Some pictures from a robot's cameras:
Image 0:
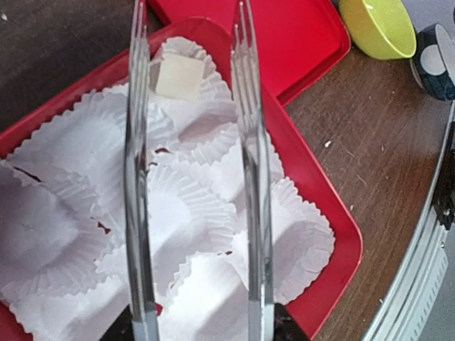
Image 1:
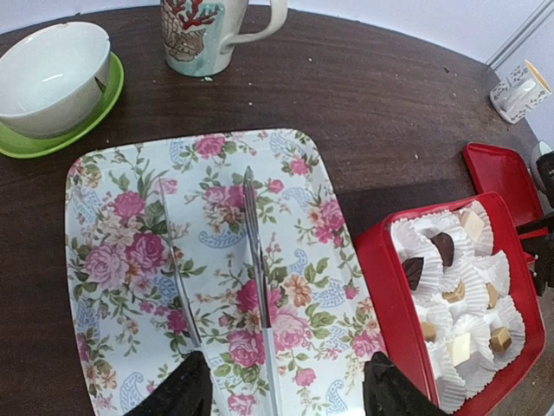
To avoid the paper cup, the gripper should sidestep left.
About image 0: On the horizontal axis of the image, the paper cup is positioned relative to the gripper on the left.
